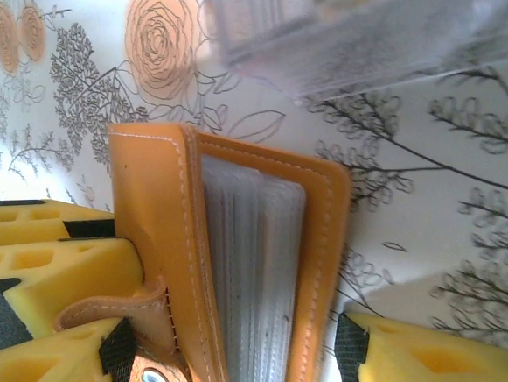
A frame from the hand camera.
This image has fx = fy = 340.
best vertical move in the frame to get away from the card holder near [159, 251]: down
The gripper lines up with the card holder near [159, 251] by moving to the left.
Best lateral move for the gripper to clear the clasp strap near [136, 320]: right.
